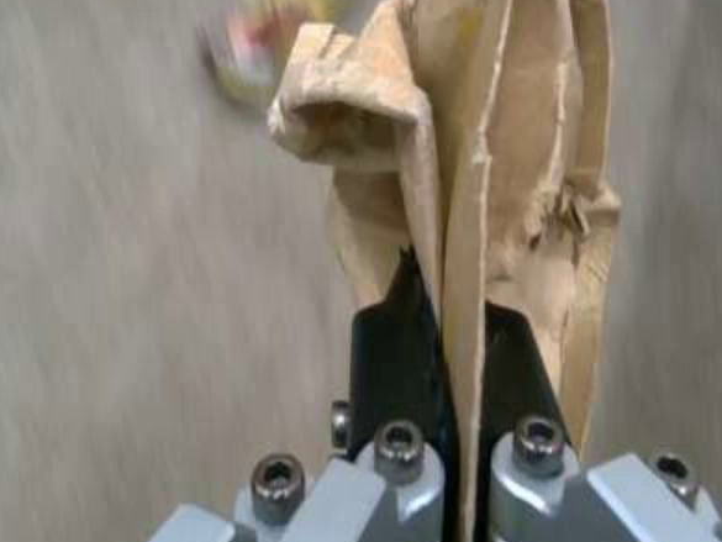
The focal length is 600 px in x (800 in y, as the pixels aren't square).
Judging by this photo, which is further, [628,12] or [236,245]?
[628,12]

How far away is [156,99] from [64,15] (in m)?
0.115

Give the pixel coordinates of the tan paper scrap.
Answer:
[473,172]

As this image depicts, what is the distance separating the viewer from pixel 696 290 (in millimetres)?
571

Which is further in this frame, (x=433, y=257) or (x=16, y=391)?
(x=16, y=391)

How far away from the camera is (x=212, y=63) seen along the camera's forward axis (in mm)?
571

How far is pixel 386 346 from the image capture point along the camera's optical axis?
0.370ft

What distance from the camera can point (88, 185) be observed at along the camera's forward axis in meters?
0.491

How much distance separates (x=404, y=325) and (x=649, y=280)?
522 millimetres

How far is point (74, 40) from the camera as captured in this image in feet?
1.836

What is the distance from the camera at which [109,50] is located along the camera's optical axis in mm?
564

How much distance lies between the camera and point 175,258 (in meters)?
0.476

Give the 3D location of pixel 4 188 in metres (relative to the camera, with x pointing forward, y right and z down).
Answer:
(0.474, -0.278, -0.048)

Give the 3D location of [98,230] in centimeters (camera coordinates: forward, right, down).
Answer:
(47.4, -20.5, -2.3)

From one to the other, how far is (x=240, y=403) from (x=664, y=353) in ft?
1.220

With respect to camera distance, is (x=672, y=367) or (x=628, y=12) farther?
(x=628, y=12)

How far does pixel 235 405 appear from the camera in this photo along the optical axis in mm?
431
